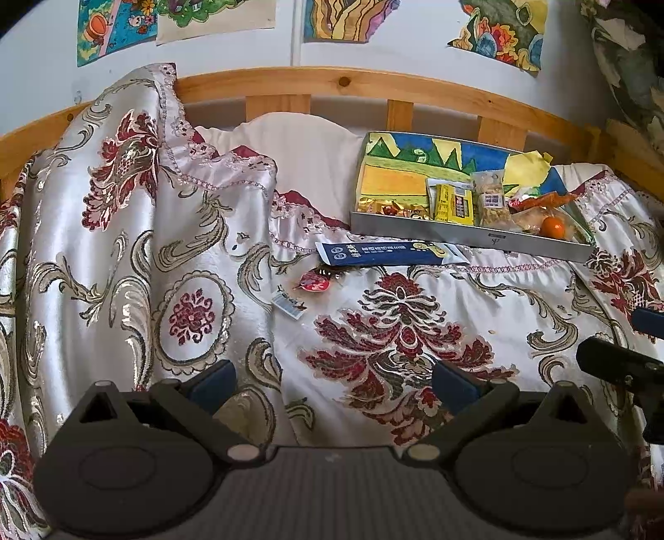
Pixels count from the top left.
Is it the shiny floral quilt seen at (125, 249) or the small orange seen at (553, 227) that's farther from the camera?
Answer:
The small orange.
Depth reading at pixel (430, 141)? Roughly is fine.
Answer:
About 0.49 m.
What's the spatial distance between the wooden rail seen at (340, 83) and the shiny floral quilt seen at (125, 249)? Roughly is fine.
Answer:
About 0.46 m.
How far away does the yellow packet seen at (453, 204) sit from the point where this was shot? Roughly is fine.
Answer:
About 0.37 m.
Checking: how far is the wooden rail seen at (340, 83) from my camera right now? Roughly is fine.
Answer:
About 0.45 m.
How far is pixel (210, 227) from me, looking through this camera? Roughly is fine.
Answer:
About 0.27 m.
